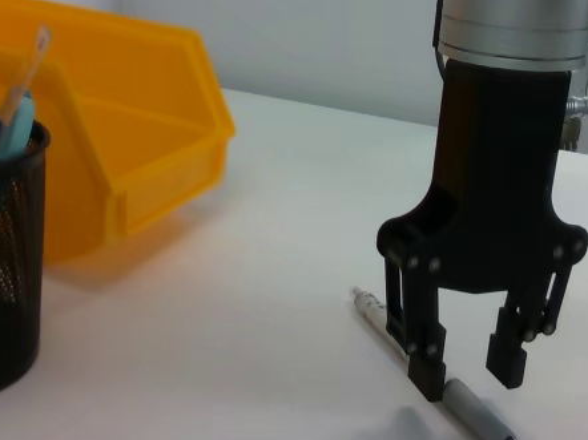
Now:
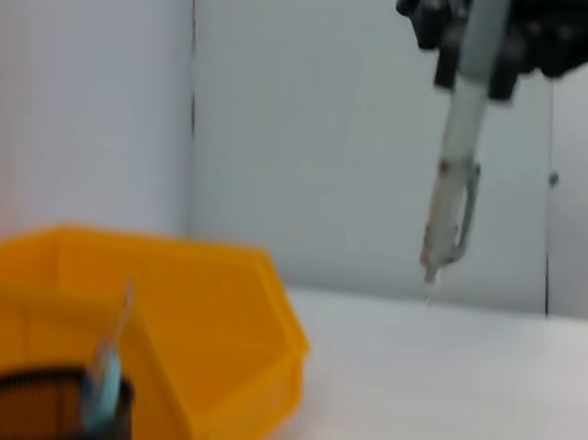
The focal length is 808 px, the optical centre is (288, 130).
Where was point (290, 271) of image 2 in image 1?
[220, 73]
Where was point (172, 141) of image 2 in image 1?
out of view
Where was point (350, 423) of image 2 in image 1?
[268, 206]
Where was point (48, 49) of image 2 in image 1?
out of view
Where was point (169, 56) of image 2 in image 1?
out of view
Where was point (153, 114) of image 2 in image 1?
out of view
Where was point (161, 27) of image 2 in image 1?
out of view
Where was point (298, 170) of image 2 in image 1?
out of view
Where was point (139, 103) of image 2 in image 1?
out of view
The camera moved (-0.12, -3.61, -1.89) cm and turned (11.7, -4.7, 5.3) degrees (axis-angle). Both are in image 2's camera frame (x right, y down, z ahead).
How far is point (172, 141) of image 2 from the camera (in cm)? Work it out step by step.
Match in image 1: out of view, so can't triangulate
Estimated depth ≈ 88.6 cm
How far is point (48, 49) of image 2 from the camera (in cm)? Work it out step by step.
Match in image 1: out of view, so can't triangulate
Estimated depth ≈ 65.1 cm
